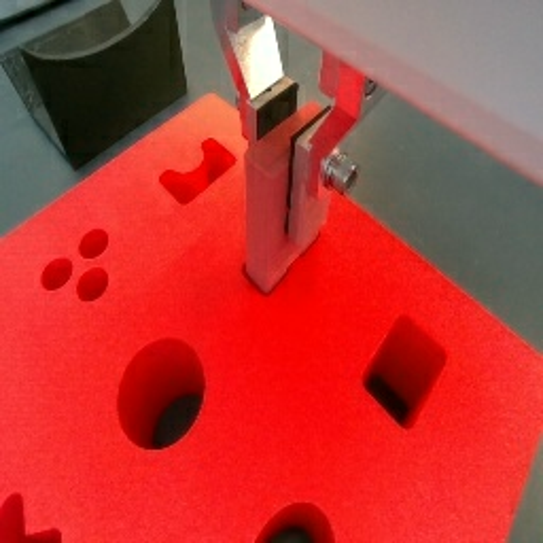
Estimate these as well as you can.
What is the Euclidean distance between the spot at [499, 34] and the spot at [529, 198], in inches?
9.9 inches
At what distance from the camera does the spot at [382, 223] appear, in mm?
243 millimeters
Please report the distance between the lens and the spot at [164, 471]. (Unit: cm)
12.0 centimeters
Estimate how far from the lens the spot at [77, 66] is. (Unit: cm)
23.6 centimeters
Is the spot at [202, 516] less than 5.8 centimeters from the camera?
nope
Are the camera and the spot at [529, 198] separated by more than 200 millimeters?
yep
